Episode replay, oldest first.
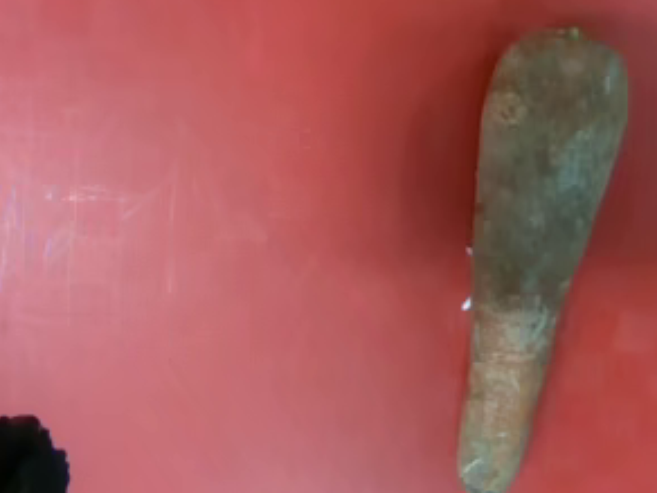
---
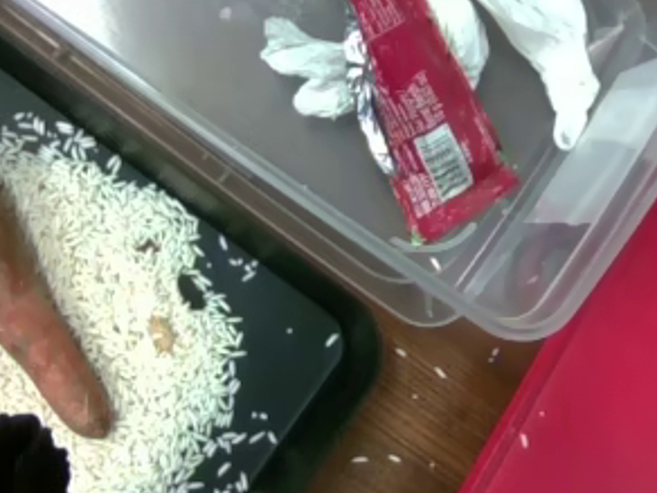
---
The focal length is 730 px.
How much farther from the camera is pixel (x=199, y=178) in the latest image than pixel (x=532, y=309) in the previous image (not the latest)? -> 0.138 m
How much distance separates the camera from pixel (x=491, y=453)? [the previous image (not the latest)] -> 0.195 m
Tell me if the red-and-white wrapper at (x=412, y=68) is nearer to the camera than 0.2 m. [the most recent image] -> no
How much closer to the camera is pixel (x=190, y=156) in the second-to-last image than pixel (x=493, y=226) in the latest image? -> 0.125 m
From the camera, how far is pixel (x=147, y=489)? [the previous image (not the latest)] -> 0.220 m
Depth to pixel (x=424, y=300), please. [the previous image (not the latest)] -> 0.200 m
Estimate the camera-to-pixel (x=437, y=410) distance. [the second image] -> 0.321 m
